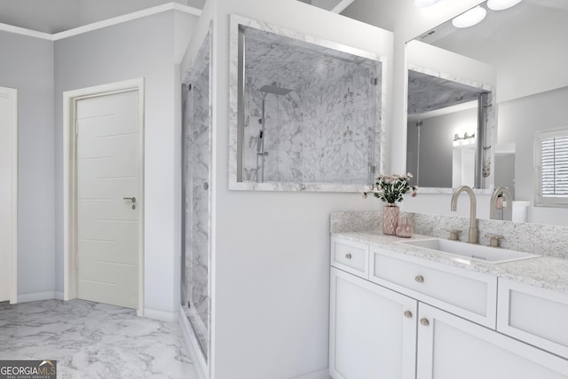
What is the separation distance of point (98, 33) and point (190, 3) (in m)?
0.96

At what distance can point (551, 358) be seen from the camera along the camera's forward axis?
0.93 m

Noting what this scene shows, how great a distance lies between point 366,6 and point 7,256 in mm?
4016

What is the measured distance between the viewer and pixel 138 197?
296cm

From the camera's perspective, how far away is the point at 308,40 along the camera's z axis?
1.91 meters

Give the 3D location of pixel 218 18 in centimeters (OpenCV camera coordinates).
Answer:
(-34, -90, 168)

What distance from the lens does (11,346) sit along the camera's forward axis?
2264 millimetres

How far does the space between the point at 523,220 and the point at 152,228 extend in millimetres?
2684

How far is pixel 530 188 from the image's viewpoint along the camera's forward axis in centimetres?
148

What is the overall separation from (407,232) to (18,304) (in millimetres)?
3642

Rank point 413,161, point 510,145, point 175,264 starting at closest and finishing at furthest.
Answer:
point 510,145 < point 413,161 < point 175,264

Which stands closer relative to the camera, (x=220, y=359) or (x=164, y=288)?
(x=220, y=359)

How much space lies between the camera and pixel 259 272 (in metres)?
1.78

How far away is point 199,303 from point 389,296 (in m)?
1.54

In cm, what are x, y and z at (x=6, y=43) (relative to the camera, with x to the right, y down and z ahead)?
(-269, -141, 309)

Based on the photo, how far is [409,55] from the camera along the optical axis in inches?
83.4

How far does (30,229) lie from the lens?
319 cm

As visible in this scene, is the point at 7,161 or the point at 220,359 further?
the point at 7,161

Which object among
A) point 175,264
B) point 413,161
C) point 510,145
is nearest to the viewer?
point 510,145

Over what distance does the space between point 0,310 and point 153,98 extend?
2.42 m

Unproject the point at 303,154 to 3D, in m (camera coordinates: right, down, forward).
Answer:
(0.22, -0.41, 3.72)

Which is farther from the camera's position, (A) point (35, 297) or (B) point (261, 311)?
(A) point (35, 297)

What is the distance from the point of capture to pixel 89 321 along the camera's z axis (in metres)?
2.71
